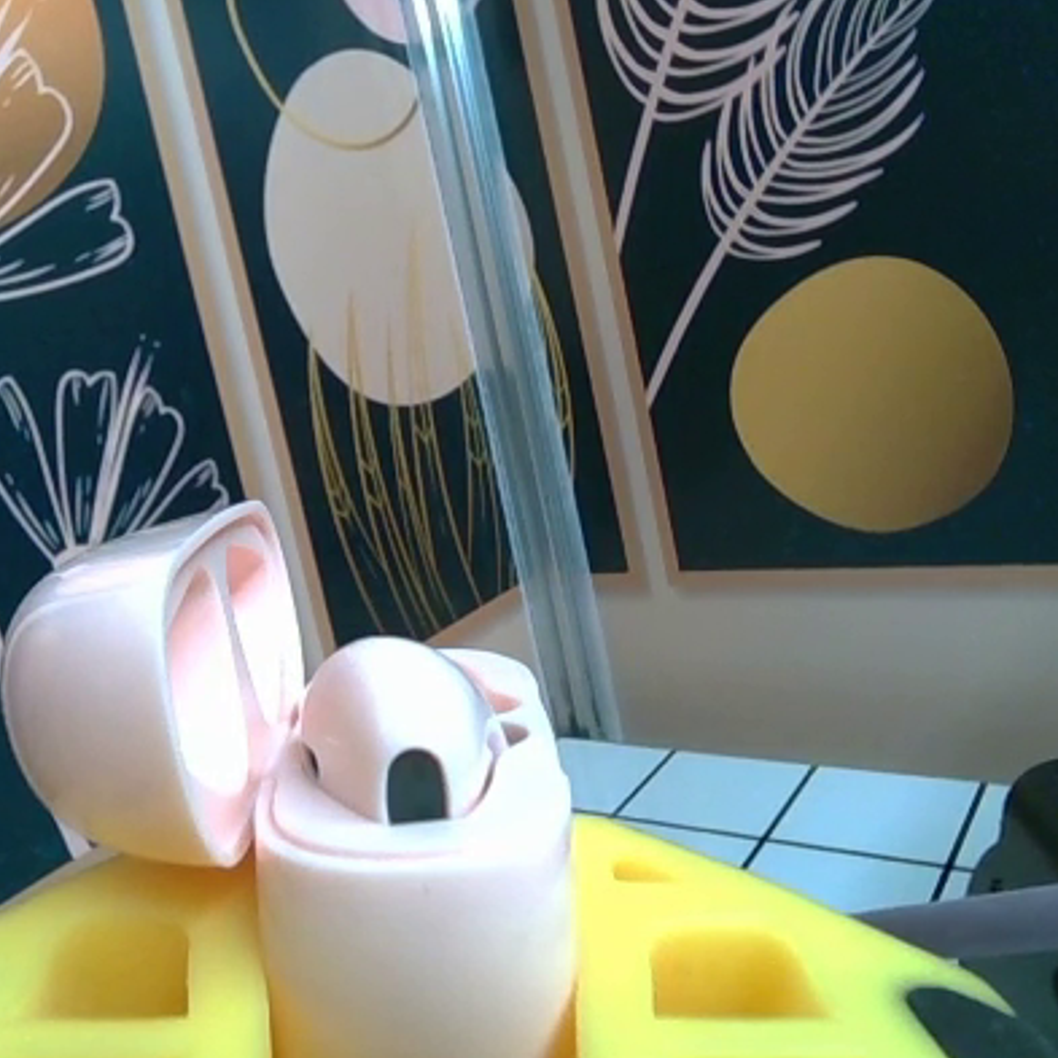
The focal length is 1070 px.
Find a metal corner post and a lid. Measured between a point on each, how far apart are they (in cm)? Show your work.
Metal corner post: at (561, 580), depth ~ 84.9 cm
Lid: at (154, 674), depth ~ 7.0 cm
Difference in the image plane ~ 14.9 cm
Depth difference = 84.9 - 7.0 = 77.9 cm
Total distance = sqrt(difference in the image plane**2 + depth difference**2) = sqrt(14.9**2 + 77.9**2) = 79.3 cm
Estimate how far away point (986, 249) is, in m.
0.623
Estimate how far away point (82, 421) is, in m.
0.560
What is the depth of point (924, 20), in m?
0.612
